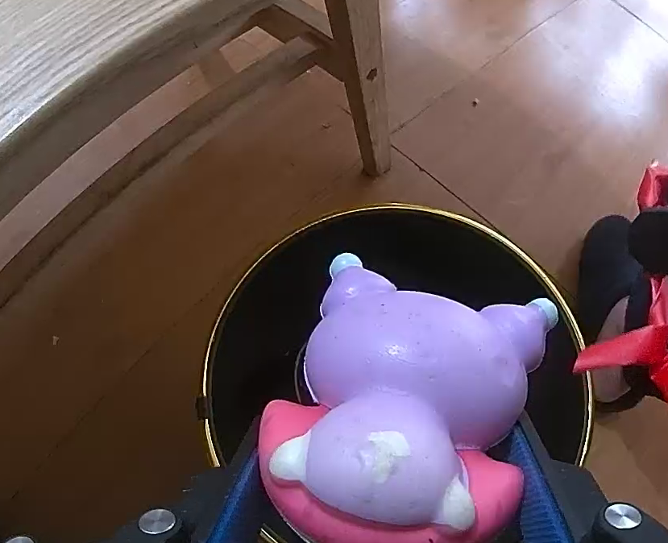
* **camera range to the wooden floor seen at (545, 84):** 75.2 cm
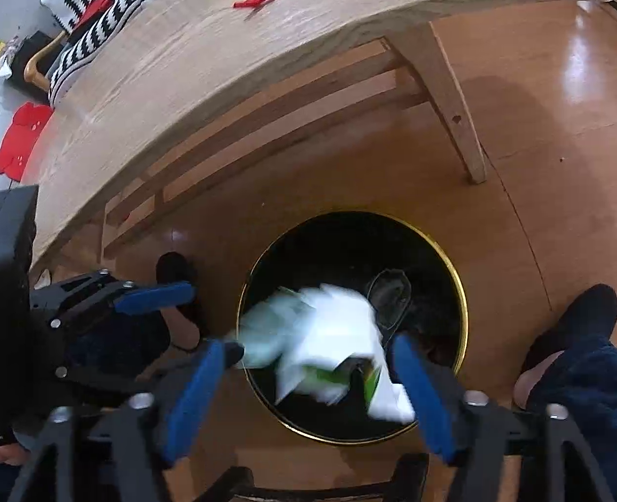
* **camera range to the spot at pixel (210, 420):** 59.6 cm
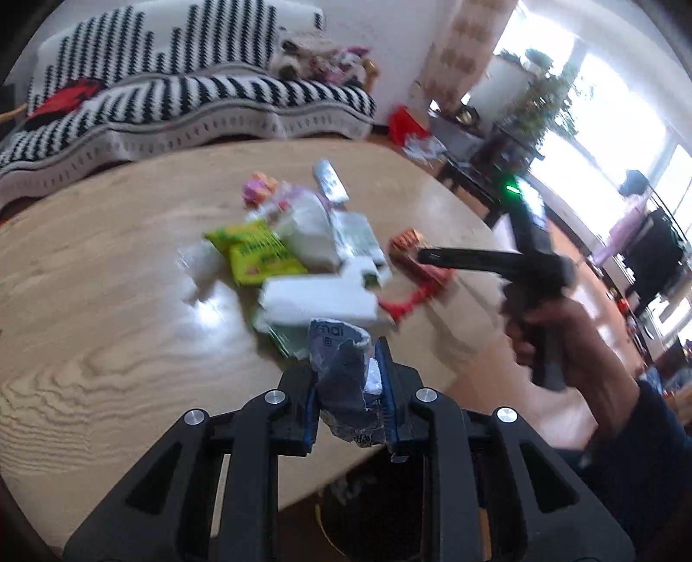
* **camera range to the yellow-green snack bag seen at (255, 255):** 23.7 cm
